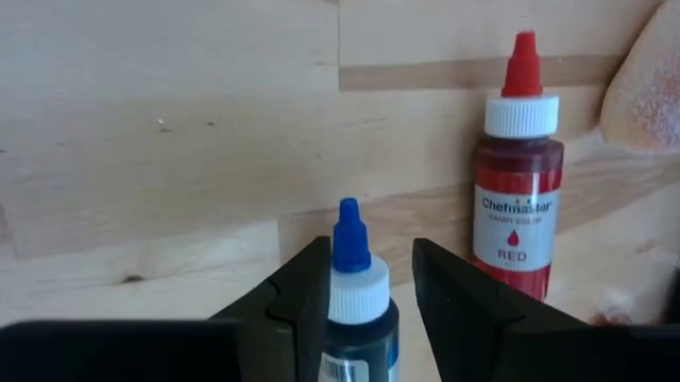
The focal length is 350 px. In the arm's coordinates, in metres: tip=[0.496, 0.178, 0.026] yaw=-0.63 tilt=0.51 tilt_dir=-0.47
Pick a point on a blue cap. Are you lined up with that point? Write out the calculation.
Blue cap: at (351, 235)
Going straight down, the gripper lands at: (358, 240)
Offset right in the picture ~ -0.002 m
Offset up in the picture ~ 0.002 m
Picture right, in the arm's axes = (cos(yaw), sin(yaw)) = (cos(-0.63), sin(-0.63)) = (0.808, -0.589)
Picture up, in the arm's axes = (-sin(yaw), cos(yaw)) = (0.589, 0.808)
Move = offset right * picture right + offset up * picture up = -0.002 * (0.808, -0.589) + 0.002 * (0.589, 0.808) = (0.000, 0.003) m
New position = tip + move = (0.496, 0.178) + (0.000, 0.003) = (0.496, 0.181) m
Length of the move = sqrt(0.000**2 + 0.003**2) = 0.003 m
Lined up (within 0.02 m)? 0.003 < 0.02, so yes
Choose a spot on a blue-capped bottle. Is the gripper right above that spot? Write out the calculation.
Blue-capped bottle: at (359, 357)
Going straight down, the gripper lands at: (358, 240)
Offset right in the picture ~ -0.005 m
Offset up in the picture ~ -0.037 m
Picture right, in the arm's axes = (cos(yaw), sin(yaw)) = (cos(-0.63), sin(-0.63)) = (0.808, -0.589)
Picture up, in the arm's axes = (-sin(yaw), cos(yaw)) = (0.589, 0.808)
Move = offset right * picture right + offset up * picture up = -0.005 * (0.808, -0.589) + (-0.037) * (0.589, 0.808) = (-0.026, -0.027) m
New position = tip + move = (0.496, 0.178) + (-0.026, -0.027) = (0.470, 0.151) m
Length of the move = sqrt((-0.026)**2 + (-0.027)**2) = 0.037 m
Lined up (within 0.02 m)? 0.037 >= 0.02, so no
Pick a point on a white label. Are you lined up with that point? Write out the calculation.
White label: at (515, 218)
Going straight down, the gripper lands at: (358, 240)
Offset right in the picture ~ 0.075 m
Offset up in the picture ~ -0.002 m
Picture right, in the arm's axes = (cos(yaw), sin(yaw)) = (cos(-0.63), sin(-0.63)) = (0.808, -0.589)
Picture up, in the arm's axes = (-sin(yaw), cos(yaw)) = (0.589, 0.808)
Move = offset right * picture right + offset up * picture up = 0.075 * (0.808, -0.589) + (-0.002) * (0.589, 0.808) = (0.059, -0.046) m
New position = tip + move = (0.496, 0.178) + (0.059, -0.046) = (0.555, 0.132) m
Length of the move = sqrt(0.059**2 + (-0.046)**2) = 0.075 m
Lined up (within 0.02 m)? 0.075 >= 0.02, so no
